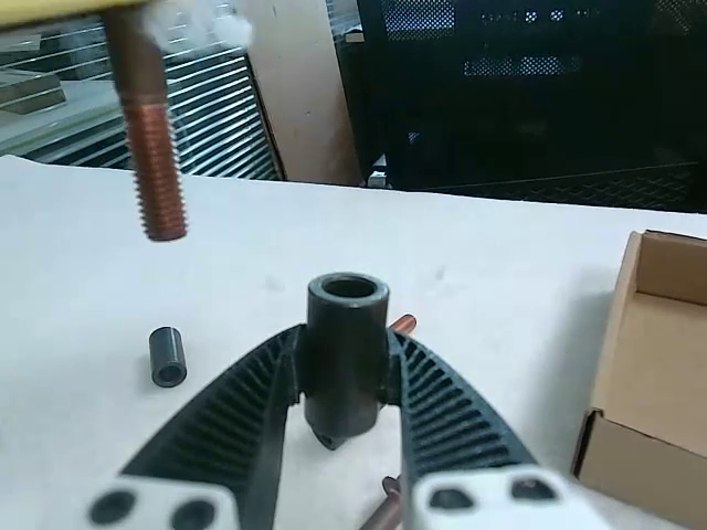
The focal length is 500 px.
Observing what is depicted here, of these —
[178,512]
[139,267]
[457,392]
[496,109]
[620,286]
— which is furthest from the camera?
[496,109]

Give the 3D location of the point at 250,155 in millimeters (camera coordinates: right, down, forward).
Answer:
(-292, -285, 1286)

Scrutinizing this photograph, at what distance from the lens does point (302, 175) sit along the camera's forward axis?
1412 mm

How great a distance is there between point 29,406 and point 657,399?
31.9 cm

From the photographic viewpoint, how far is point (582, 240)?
37.1 cm

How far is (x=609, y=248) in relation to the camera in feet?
1.173

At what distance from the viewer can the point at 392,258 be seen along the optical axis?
1.204 ft

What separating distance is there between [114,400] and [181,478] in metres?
0.215

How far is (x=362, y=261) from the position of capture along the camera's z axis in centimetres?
36.7

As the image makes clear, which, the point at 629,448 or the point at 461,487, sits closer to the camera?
the point at 461,487

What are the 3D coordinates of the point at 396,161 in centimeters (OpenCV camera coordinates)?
(5.4, -17.1, 81.9)

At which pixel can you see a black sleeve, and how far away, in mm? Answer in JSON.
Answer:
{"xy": [346, 310], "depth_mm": 121}

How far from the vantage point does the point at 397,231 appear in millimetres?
402

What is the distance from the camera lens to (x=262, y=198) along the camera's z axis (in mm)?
477

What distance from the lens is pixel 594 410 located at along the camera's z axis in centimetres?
18.8

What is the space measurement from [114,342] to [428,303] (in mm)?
196

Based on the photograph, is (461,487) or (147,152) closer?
(461,487)

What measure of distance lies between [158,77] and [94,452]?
202 mm
